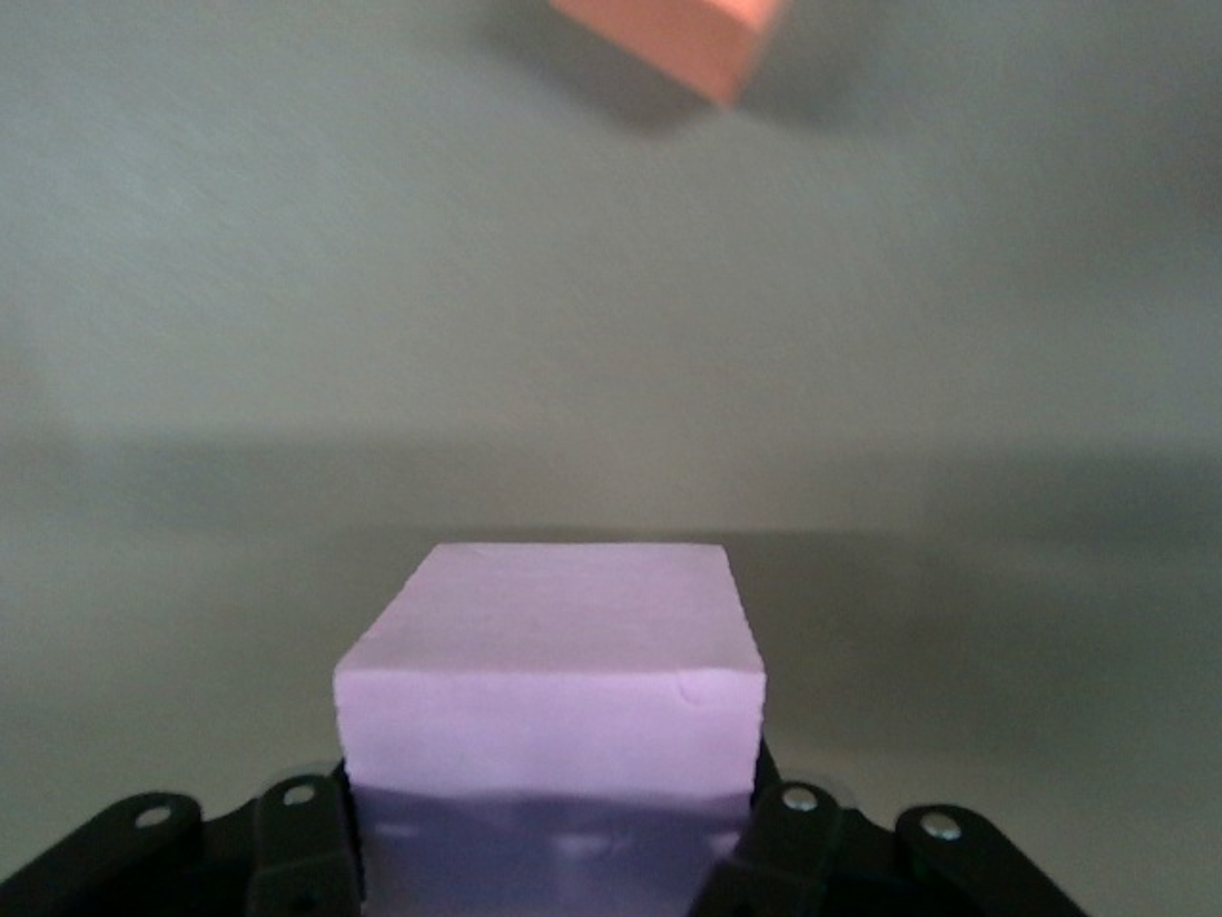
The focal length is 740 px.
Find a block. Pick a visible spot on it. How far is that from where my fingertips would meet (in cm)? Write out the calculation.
Where the fingertips would meet: at (570, 746), depth ≈ 16.4 cm
Block: at (548, 705), depth ≈ 10.5 cm
Ahead = object depth − fingertip depth = 10.5 − 16.4 = -5.9 cm
Right of the fingertips ≈ 0.1 cm
Down from the fingertips ≈ -2.8 cm
Total distance = √(ahead² + right² + down²) = √((-5.9)² + 0.1² + (-2.8)²) = 6.5 cm
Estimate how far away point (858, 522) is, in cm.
23.3
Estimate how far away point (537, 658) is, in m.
0.11
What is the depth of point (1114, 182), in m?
0.21
